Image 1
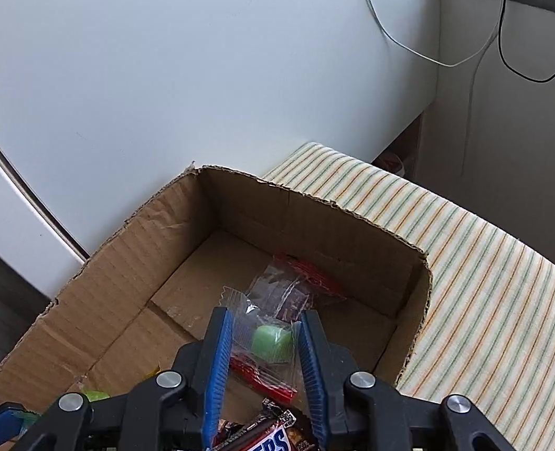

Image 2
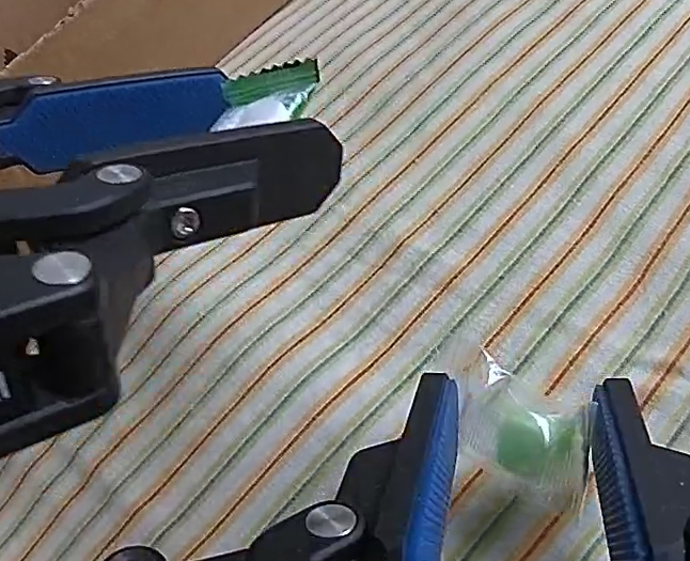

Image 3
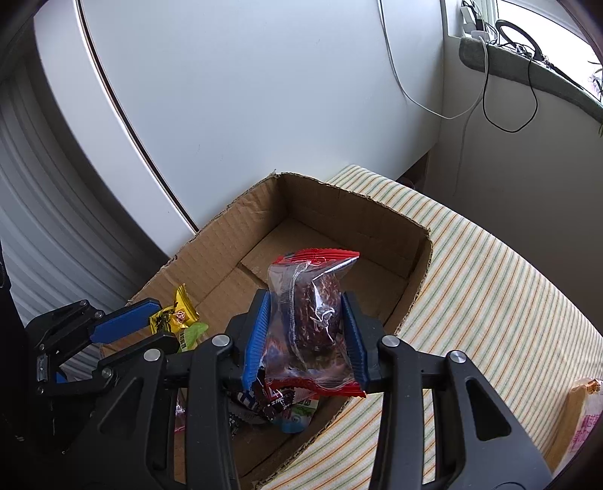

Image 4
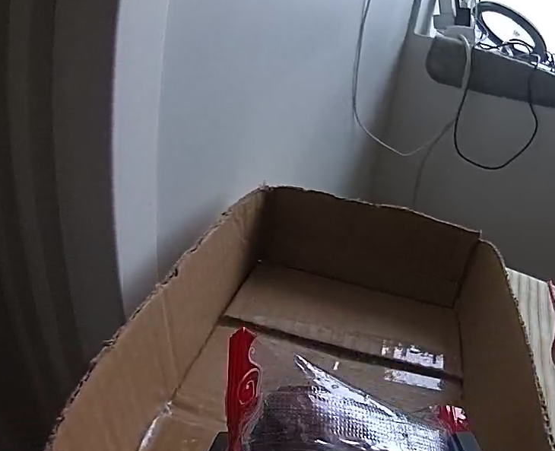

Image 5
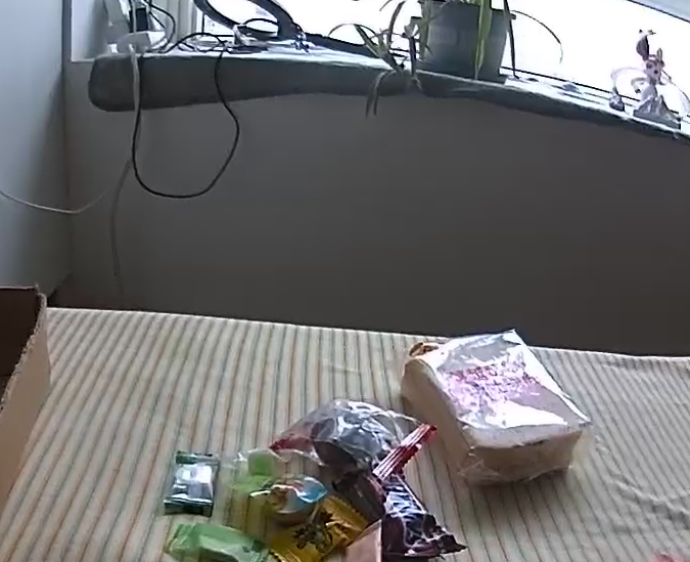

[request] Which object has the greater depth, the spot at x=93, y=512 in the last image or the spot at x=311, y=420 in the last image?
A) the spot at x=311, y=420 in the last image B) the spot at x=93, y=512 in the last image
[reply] A) the spot at x=311, y=420 in the last image
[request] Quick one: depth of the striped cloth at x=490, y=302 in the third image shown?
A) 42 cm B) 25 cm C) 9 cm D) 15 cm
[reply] D) 15 cm
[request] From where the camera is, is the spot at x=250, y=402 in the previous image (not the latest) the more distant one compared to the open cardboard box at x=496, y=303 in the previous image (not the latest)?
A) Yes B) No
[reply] B) No
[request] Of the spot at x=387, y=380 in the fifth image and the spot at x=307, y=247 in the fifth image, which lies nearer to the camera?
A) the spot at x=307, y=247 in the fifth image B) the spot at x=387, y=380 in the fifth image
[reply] B) the spot at x=387, y=380 in the fifth image
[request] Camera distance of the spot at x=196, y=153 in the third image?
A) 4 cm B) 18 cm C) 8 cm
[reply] B) 18 cm
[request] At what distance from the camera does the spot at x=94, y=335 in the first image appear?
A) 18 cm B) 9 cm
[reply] A) 18 cm
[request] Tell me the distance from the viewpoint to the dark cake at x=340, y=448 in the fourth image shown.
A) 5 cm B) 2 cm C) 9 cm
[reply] C) 9 cm
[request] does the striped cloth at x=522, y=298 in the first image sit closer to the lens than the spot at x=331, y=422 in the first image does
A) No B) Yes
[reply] A) No
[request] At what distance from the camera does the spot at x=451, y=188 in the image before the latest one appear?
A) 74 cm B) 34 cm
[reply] A) 74 cm
